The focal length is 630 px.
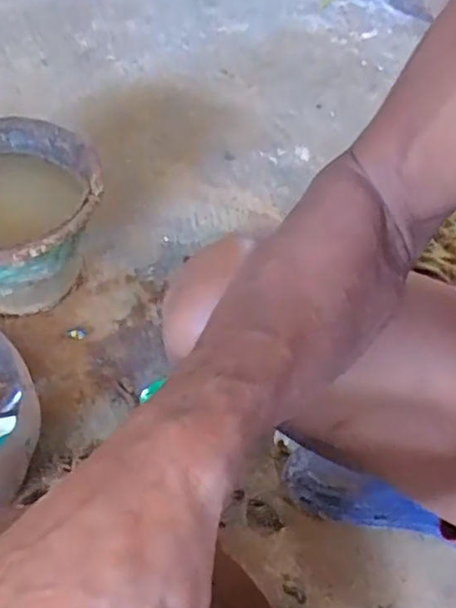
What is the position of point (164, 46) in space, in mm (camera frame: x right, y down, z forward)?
(-127, -500, 1283)

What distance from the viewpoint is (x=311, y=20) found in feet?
4.487

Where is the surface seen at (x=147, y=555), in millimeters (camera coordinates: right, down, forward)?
(-26, 81, 194)

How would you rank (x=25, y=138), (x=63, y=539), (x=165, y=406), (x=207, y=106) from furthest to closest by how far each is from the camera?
1. (x=207, y=106)
2. (x=25, y=138)
3. (x=165, y=406)
4. (x=63, y=539)

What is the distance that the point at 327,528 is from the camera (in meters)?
0.667

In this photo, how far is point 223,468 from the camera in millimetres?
216

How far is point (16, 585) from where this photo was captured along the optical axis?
7.30 inches

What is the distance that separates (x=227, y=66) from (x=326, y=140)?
275 millimetres

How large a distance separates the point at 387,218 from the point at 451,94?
8.0 cm

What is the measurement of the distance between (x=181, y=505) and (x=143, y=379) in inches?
23.21

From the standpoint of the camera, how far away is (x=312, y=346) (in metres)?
0.280

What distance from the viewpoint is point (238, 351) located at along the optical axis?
261 mm

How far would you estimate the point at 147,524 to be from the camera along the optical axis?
20.0 centimetres

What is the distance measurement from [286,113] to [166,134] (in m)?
0.224

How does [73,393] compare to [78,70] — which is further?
[78,70]

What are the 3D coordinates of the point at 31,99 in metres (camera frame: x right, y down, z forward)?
(-0.359, -0.369, 1.161)

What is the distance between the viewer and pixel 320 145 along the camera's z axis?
111.3cm

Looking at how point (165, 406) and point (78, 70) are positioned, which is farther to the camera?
point (78, 70)

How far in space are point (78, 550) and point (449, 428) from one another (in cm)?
33.1

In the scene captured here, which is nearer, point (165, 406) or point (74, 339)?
point (165, 406)

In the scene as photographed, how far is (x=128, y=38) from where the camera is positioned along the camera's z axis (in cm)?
127.9

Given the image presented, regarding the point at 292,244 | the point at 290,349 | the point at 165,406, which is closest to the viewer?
the point at 165,406

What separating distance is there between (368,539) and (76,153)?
605 millimetres
